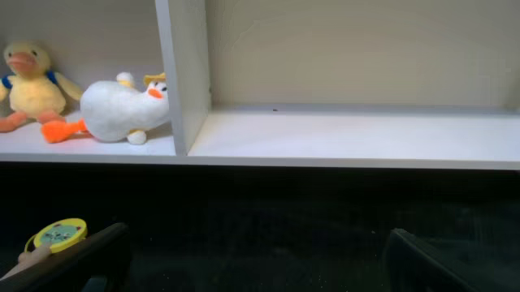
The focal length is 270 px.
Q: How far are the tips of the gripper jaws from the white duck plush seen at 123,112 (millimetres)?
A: about 262 mm
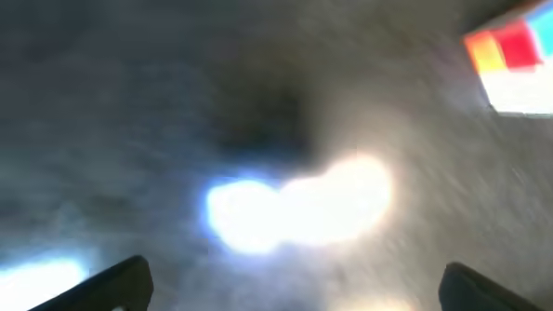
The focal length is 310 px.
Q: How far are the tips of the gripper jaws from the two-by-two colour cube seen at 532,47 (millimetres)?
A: about 159 mm
